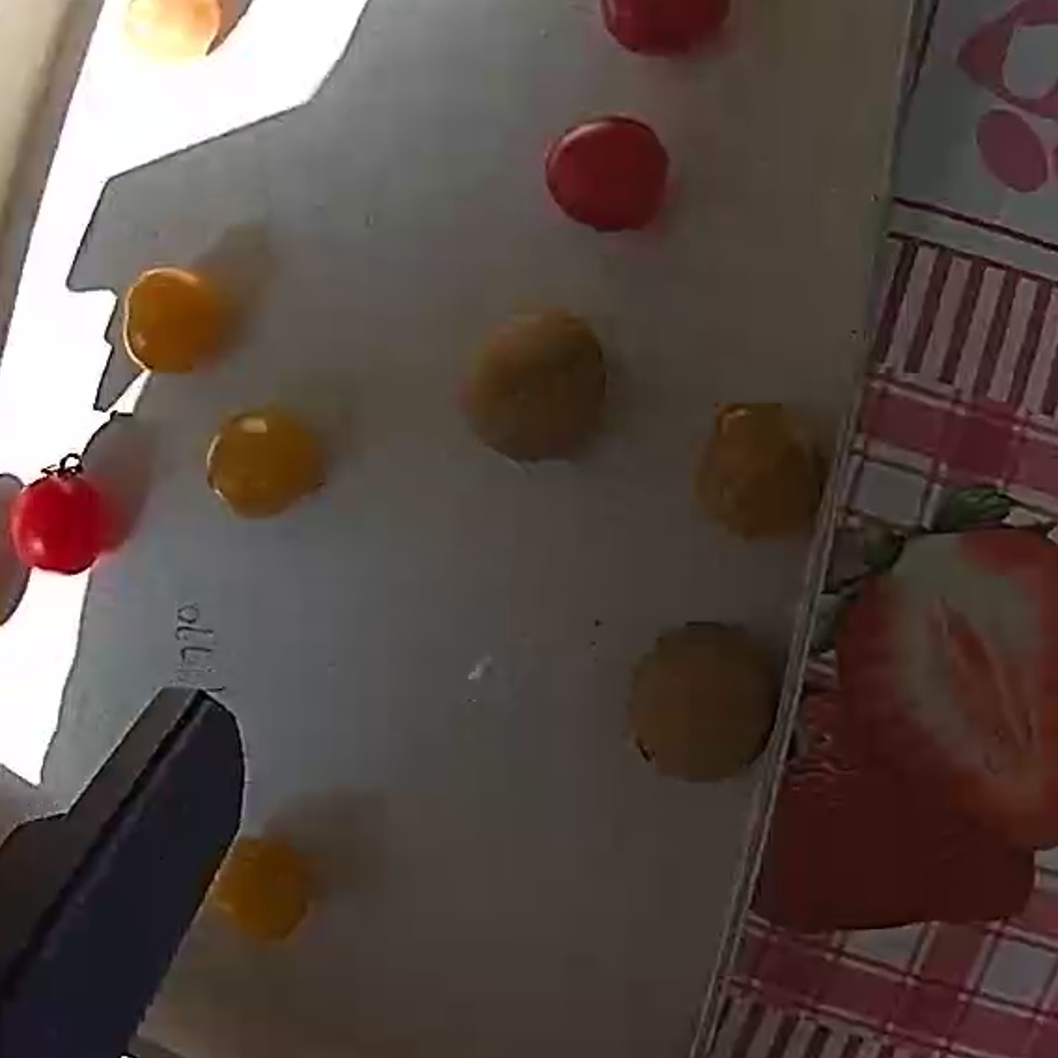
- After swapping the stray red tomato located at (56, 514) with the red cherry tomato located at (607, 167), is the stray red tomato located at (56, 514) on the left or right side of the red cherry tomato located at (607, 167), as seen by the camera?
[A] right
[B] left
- A
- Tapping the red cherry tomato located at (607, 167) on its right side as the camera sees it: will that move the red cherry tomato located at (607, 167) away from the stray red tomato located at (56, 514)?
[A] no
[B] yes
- A
